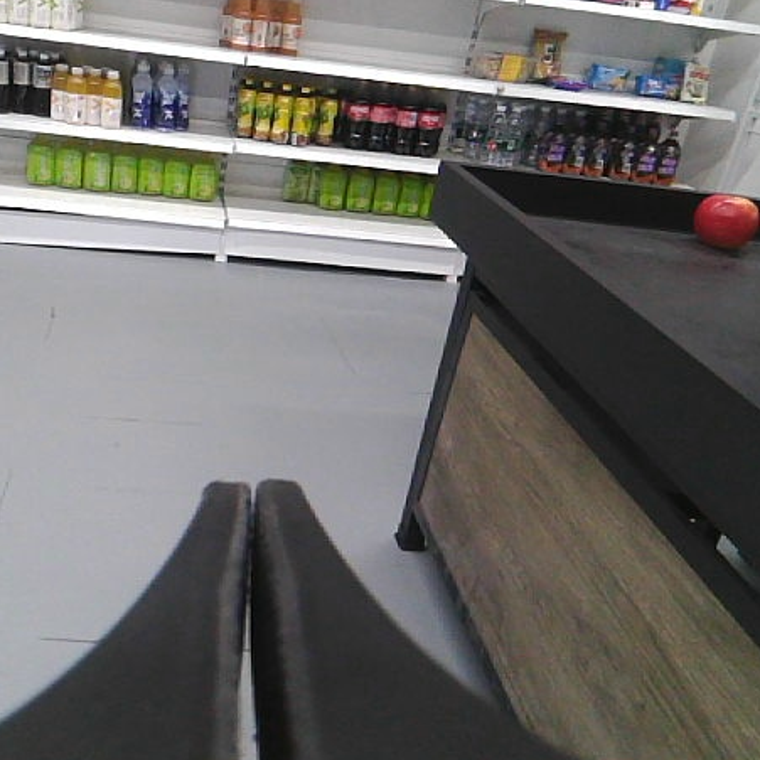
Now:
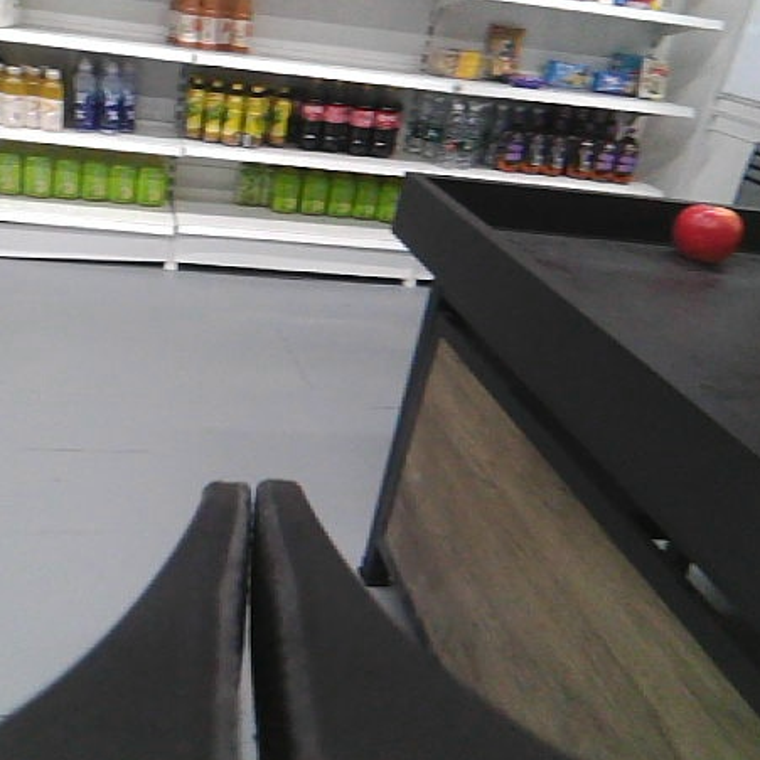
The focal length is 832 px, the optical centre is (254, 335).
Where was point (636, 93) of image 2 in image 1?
[678, 97]
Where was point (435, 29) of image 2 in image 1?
[479, 33]
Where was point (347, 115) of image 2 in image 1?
[392, 115]
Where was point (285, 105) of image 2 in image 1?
[332, 105]
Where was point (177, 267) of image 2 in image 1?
[227, 259]
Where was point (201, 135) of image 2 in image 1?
[251, 134]
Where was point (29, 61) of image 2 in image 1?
[91, 62]
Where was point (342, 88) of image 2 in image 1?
[388, 89]
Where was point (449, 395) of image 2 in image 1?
[479, 366]
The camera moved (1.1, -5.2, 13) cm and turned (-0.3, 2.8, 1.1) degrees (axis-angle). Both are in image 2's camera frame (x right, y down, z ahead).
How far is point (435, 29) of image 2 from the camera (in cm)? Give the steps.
Match in image 1: (479, 33)
Lens distortion: small
Without the rotation = (479, 33) rotated by (0.3, -2.8, -1.1) degrees = (431, 28)
Disparity in x = 431 - 435 = -4 px, too small to triangulate
Depth: about 316.4 cm
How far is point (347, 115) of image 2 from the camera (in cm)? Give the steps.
Match in image 1: (392, 115)
Lens distortion: small
Without the rotation = (392, 115) rotated by (0.3, -2.8, -1.1) degrees = (346, 110)
Disparity in y = 110 - 115 = -5 px, too small to triangulate
Depth: about 300.8 cm
